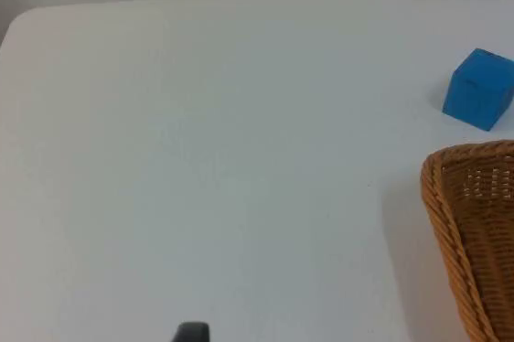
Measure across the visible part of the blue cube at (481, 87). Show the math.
Actual size ≈ 6.5 cm
Edges: (468, 121), (495, 55)
Size in the image = √((495 - 468)² + (121 - 55)²) = 71 px
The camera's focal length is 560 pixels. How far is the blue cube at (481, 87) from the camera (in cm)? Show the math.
Depth = focal length · actual size / size in the image = 560 · 6.5 / 71 = 51.3 cm
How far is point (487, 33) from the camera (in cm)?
64.2
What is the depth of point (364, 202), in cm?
49.8
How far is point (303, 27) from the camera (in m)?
0.679
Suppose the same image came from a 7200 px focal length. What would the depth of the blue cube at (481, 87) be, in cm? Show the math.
Depth = focal length · actual size / size in the image = 7200 · 6.5 / 71 = 659.2 cm
